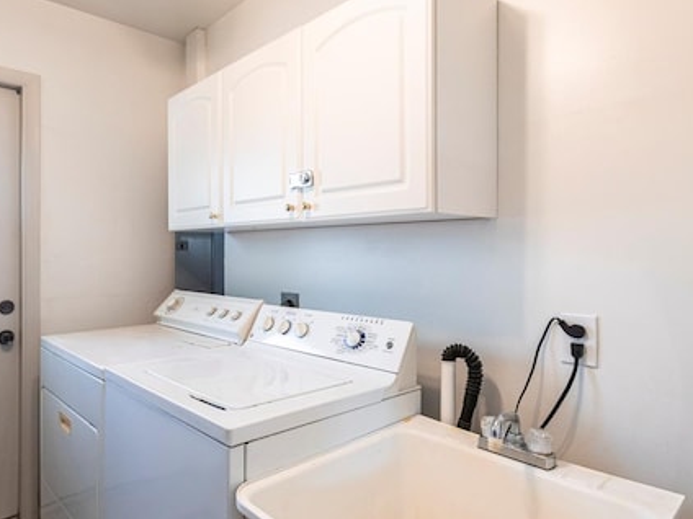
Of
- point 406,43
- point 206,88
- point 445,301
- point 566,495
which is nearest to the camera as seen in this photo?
point 566,495

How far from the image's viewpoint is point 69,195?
215cm

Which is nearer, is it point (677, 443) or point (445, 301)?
point (677, 443)

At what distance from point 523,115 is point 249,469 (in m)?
1.13

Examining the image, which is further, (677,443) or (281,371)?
(281,371)

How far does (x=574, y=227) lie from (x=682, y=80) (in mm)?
373

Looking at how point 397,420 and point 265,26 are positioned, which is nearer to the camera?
point 397,420

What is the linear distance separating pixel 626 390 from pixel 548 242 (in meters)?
0.39

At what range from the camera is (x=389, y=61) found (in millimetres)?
1245

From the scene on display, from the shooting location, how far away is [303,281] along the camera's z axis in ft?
6.30

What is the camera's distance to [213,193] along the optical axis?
1.84m

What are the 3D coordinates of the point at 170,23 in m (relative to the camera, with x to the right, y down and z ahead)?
(-0.92, -1.23, 2.35)

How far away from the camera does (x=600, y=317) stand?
48.1 inches

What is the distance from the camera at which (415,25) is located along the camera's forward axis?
1.19 m

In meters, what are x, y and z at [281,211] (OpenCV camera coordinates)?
(-0.22, -0.16, 1.54)

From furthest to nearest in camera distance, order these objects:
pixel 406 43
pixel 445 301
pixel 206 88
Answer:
pixel 206 88
pixel 445 301
pixel 406 43

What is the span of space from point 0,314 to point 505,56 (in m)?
2.27

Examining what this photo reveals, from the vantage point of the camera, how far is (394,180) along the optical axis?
4.09 feet

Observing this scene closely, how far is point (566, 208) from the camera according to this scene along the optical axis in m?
1.27

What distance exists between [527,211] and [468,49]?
455 mm

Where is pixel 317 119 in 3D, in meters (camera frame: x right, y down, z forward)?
(-0.09, -0.42, 1.42)

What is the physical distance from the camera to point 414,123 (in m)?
1.20

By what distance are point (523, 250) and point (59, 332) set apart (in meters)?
2.02
